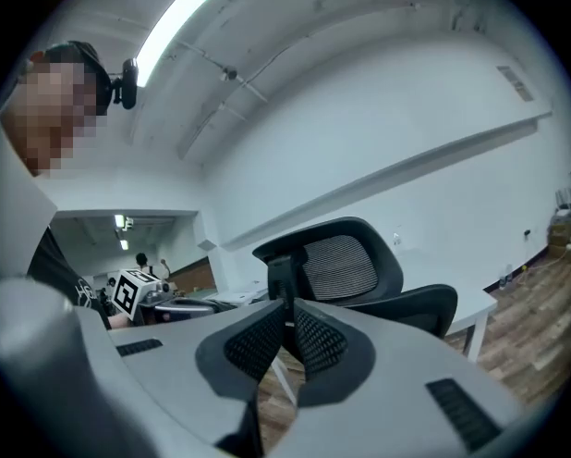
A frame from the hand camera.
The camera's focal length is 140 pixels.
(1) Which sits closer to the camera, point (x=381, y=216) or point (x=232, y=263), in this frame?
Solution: Point (x=381, y=216).
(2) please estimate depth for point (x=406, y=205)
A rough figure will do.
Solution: Approximately 940 mm.
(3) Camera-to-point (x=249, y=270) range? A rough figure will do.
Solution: Approximately 1915 mm.
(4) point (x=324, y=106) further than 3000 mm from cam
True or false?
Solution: False.
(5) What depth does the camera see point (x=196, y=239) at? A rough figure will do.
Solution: Approximately 2113 mm.
